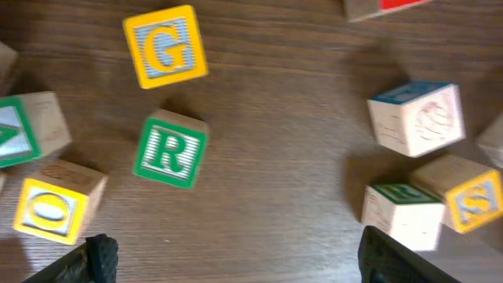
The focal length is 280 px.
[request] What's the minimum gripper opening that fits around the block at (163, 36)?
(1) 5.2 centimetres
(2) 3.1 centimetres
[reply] (2) 3.1 centimetres
